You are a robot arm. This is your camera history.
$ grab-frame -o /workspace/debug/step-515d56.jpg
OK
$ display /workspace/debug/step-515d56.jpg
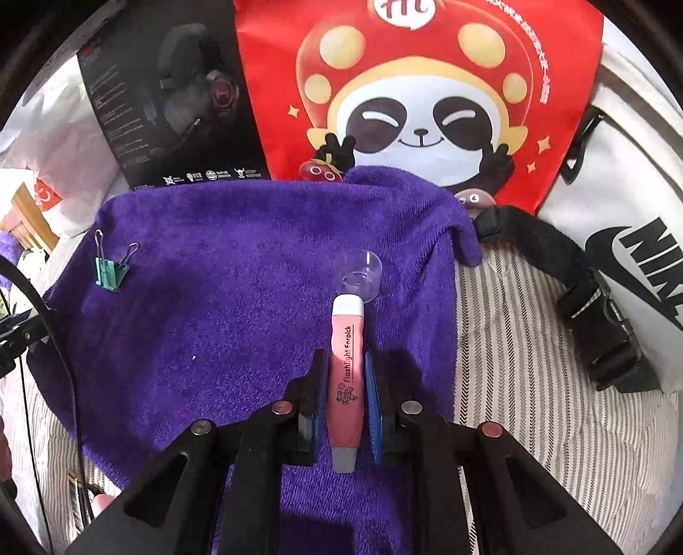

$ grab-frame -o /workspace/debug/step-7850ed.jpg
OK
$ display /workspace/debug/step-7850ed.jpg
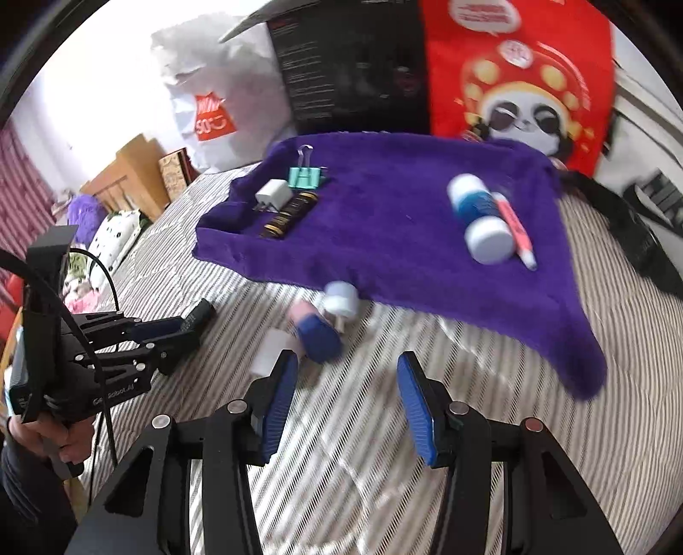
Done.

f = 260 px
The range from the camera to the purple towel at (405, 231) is 21.8 cm.
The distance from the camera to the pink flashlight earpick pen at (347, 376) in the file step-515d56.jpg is 11.2 cm.
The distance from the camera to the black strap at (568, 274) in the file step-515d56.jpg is 14.2 cm.
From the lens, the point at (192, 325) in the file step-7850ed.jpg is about 19.7 cm away.
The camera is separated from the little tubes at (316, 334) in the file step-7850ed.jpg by 14.8 cm.
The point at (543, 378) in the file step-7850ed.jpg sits 12.7 cm from the camera.
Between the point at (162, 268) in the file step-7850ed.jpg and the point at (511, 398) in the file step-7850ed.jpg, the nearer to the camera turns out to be the point at (511, 398) in the file step-7850ed.jpg.
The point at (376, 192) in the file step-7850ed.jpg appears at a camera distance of 25.9 cm.
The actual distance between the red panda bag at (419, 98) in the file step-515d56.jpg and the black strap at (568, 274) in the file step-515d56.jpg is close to 15.8 cm.
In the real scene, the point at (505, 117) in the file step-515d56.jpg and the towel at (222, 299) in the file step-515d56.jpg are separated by 21.4 cm, point to point.
